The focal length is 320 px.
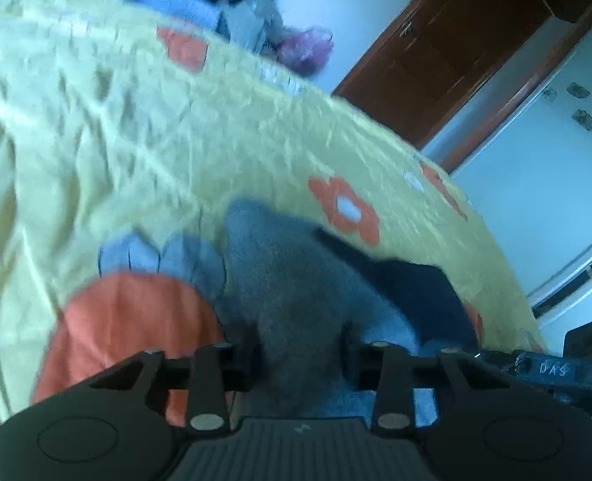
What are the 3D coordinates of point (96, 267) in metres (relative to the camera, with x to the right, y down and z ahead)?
(-0.100, 0.013, 0.136)

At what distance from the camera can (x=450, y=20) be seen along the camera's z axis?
5.506 feet

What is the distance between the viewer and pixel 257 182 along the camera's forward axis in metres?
0.268

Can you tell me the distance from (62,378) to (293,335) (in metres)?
0.101

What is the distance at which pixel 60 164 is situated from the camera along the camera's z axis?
0.505 feet

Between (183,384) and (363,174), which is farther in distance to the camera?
(363,174)

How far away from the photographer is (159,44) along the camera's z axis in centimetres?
33.5

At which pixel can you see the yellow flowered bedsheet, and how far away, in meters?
(91, 139), 0.181 meters

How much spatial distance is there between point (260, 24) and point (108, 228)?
1.709m

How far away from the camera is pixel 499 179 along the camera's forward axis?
44.05 inches

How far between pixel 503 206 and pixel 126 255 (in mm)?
1286

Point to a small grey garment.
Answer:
(287, 284)

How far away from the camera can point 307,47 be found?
1666 millimetres

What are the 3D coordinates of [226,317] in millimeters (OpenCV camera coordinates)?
(-37, 40, 162)

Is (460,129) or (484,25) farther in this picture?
(460,129)

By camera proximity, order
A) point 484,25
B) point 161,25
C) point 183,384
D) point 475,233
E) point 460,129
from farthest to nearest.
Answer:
point 460,129 > point 484,25 > point 475,233 > point 161,25 > point 183,384

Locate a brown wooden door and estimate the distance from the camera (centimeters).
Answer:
[453, 50], 184.6 centimeters

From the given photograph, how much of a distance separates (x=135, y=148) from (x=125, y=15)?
34.8cm

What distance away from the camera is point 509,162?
109.1 cm

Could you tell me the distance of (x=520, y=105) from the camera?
109.1cm
